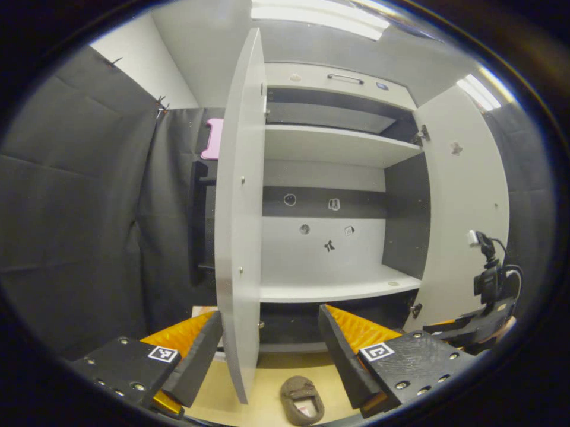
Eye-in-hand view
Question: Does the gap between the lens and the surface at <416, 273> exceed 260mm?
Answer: Yes.

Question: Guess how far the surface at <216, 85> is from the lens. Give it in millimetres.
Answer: 1887mm.

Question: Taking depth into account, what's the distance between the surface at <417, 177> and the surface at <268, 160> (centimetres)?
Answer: 54.4cm.

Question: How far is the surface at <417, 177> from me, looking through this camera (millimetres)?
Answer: 507mm.

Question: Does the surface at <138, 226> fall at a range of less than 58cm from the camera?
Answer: No.

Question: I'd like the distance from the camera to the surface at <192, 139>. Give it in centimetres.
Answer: 107.6cm.

